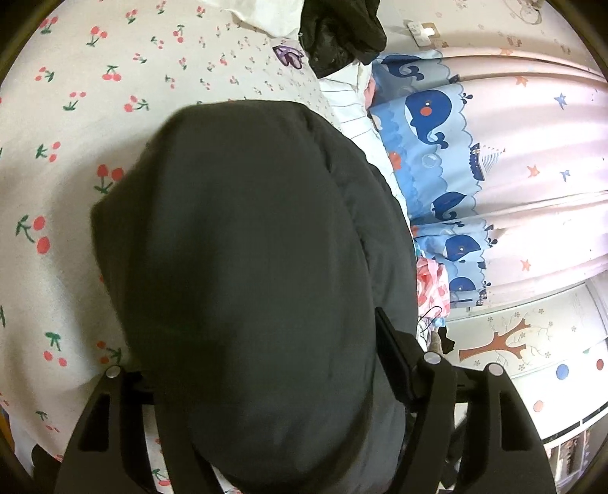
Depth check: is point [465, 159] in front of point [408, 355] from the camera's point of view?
No.
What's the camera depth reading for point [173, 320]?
About 69 millimeters.
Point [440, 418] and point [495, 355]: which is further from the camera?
My answer is point [495, 355].
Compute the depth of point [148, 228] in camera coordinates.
Estimated at 72 millimeters.
